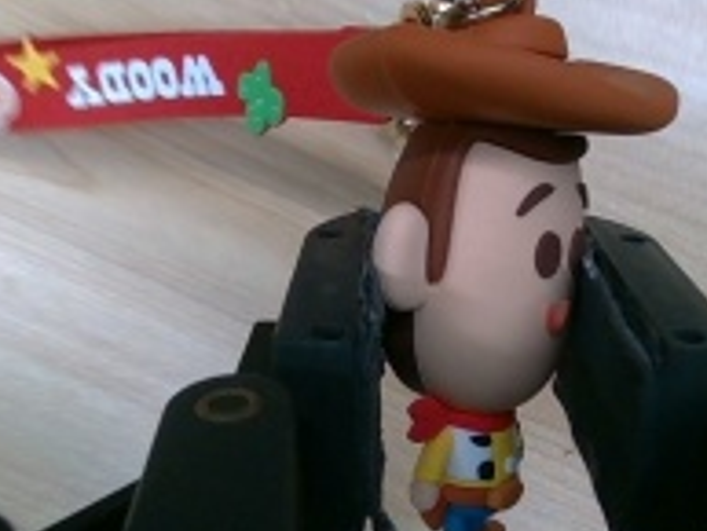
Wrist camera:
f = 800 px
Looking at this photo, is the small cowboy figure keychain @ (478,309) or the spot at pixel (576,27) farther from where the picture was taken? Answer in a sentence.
Of the small cowboy figure keychain @ (478,309) and the spot at pixel (576,27), the more distant from the viewpoint is the spot at pixel (576,27).
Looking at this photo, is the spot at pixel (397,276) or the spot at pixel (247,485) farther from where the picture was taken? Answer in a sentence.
Of the spot at pixel (397,276) and the spot at pixel (247,485), the more distant from the viewpoint is the spot at pixel (397,276).
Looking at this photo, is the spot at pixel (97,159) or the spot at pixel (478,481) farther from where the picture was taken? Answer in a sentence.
Of the spot at pixel (97,159) and the spot at pixel (478,481), the more distant from the viewpoint is the spot at pixel (97,159).
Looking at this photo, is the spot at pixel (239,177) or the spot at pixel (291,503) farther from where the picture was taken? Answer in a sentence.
Of the spot at pixel (239,177) and the spot at pixel (291,503), the more distant from the viewpoint is the spot at pixel (239,177).
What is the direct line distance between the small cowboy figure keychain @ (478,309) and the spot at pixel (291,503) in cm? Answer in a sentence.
The small cowboy figure keychain @ (478,309) and the spot at pixel (291,503) sit about 3.7 cm from each other.
